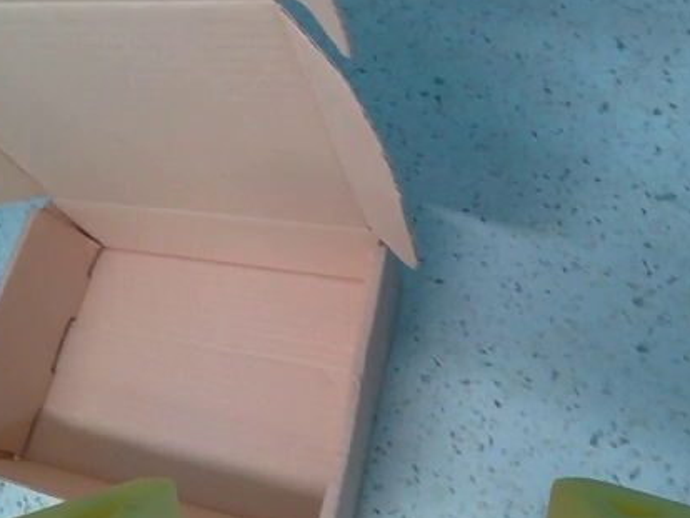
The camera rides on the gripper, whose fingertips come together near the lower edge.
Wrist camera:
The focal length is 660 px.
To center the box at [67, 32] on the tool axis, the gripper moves 3.0 inches to the left and 2.1 inches up.
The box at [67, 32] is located 5.7 inches from the end effector's fingertips.
